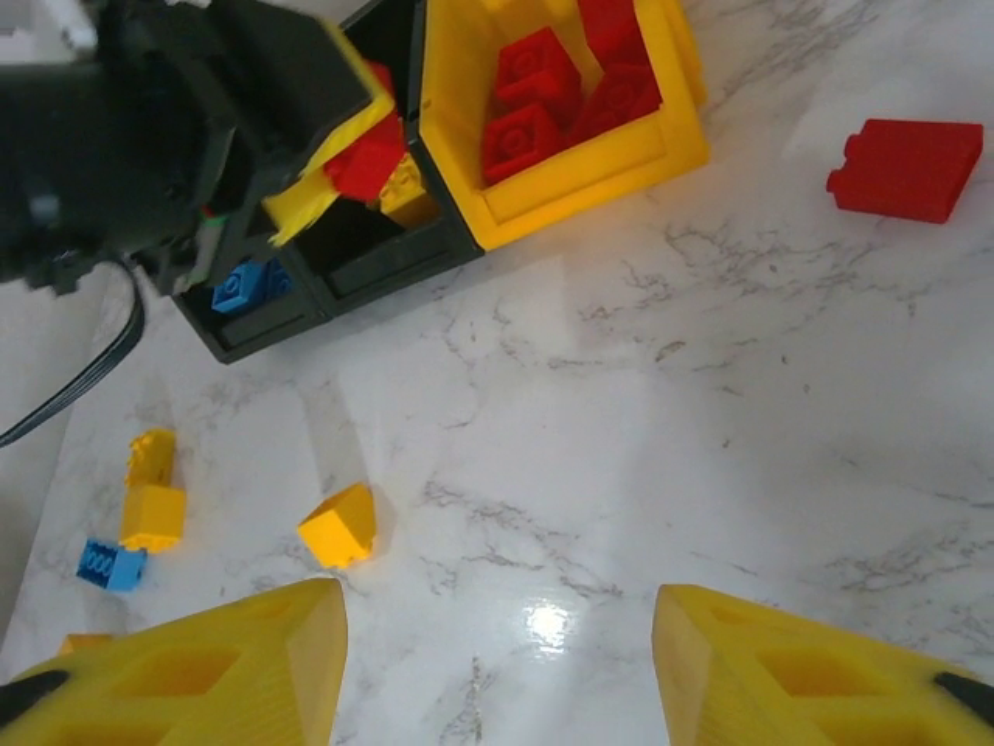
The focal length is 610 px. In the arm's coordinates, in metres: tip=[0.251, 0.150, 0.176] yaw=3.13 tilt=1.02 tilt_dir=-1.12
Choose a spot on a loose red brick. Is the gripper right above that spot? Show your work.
Loose red brick: at (904, 170)
Spot straight below the gripper: (777, 640)
Offset right in the picture: about 0.078 m
Offset up in the picture: about 0.156 m
Picture right, in the arm's axes = (cos(yaw), sin(yaw)) = (cos(3.13), sin(3.13)) = (-1.000, 0.012)
Picture up, in the arm's axes = (-sin(yaw), cos(yaw)) = (-0.012, -1.000)
Move = offset right * picture right + offset up * picture up = 0.078 * (-1.000, 0.012) + 0.156 * (-0.012, -1.000) = (-0.080, -0.155) m
Target = tip + move = (0.251, 0.150) + (-0.080, -0.155) = (0.171, -0.005) m
Length of the move = sqrt((-0.080)^2 + (-0.155)^2) = 0.174 m
Lined up (within 0.02 m)? 0.174 >= 0.02, so no
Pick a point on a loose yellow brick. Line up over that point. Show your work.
Loose yellow brick: at (339, 527)
Spot straight below the gripper: (777, 640)
Offset right in the picture: about -0.205 m
Offset up in the picture: about 0.059 m
Picture right, in the arm's axes = (cos(yaw), sin(yaw)) = (cos(3.13), sin(3.13)) = (-1.000, 0.012)
Picture up, in the arm's axes = (-sin(yaw), cos(yaw)) = (-0.012, -1.000)
Move = offset right * picture right + offset up * picture up = -0.205 * (-1.000, 0.012) + 0.059 * (-0.012, -1.000) = (0.204, -0.061) m
Target = tip + move = (0.251, 0.150) + (0.204, -0.061) = (0.455, 0.089) m
Length of the move = sqrt(0.204^2 + (-0.061)^2) = 0.213 m
Lined up before moving (within 0.02 m)? 0.213 >= 0.02, so no
